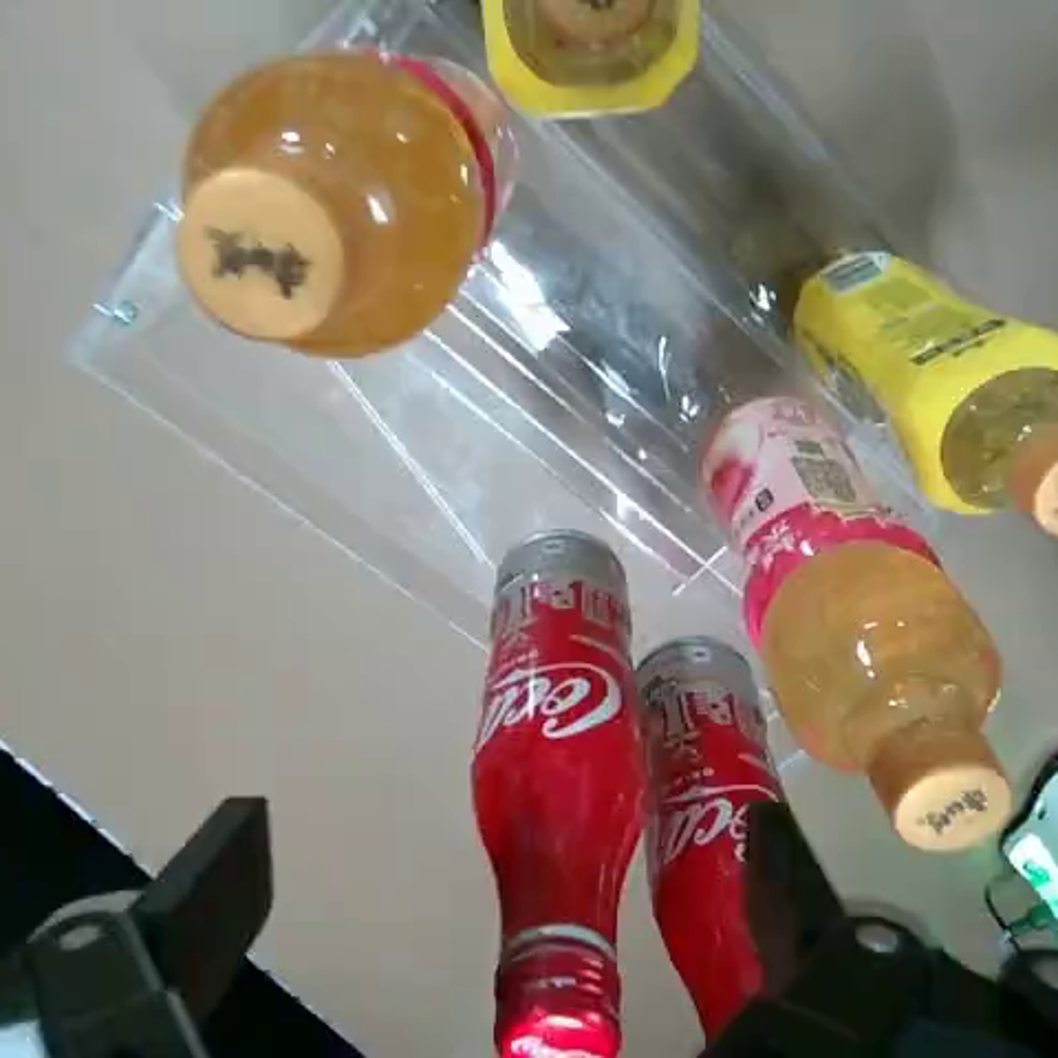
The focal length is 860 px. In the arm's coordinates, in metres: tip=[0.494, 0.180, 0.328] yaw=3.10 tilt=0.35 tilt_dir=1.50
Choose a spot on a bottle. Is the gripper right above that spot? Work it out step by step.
Bottle: pixel (347, 175)
Going straight down, the gripper lands at: (558, 349)
Offset right in the image ≈ -0.032 m
Offset up in the image ≈ 0.105 m
Image right, in the arm's axes = (cos(yaw), sin(yaw)) = (cos(3.10), sin(3.10)) = (-0.999, 0.042)
Image up, in the arm's axes = (-sin(yaw), cos(yaw)) = (-0.042, -0.999)
Move = offset right × image right + offset up × image up = -0.032 × (-0.999, 0.042) + 0.105 × (-0.042, -0.999) = (0.028, -0.106) m
New position = tip + move = (0.494, 0.180) + (0.028, -0.106) = (0.522, 0.074) m
Distance to move = √(0.028² + (-0.106)²) = 0.110 m
Lined up (within 0.02 m)? 0.110 ≥ 0.02, so no
